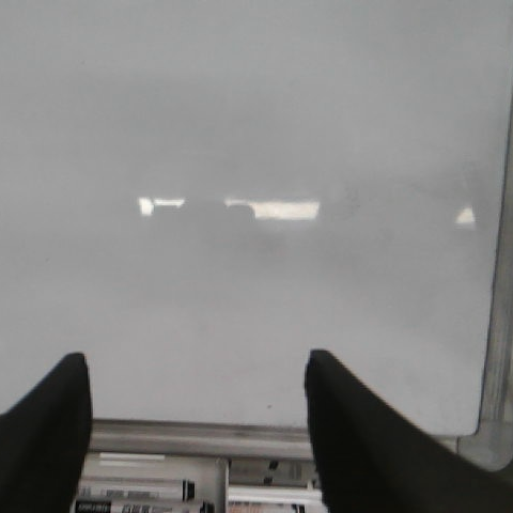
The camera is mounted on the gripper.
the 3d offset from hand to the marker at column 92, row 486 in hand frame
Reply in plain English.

Head 6.0 centimetres to the left, 16.1 centimetres down and 13.3 centimetres forward.

